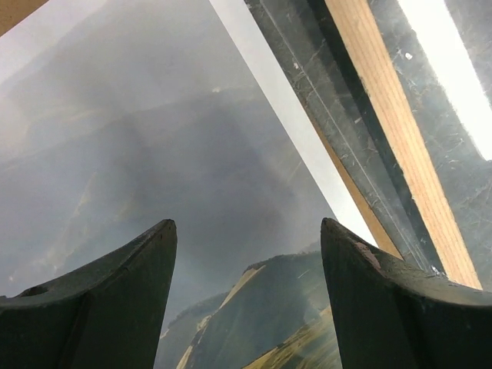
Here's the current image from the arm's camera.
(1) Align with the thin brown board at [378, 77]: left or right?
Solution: right
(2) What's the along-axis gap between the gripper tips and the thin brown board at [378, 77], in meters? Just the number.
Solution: 0.050
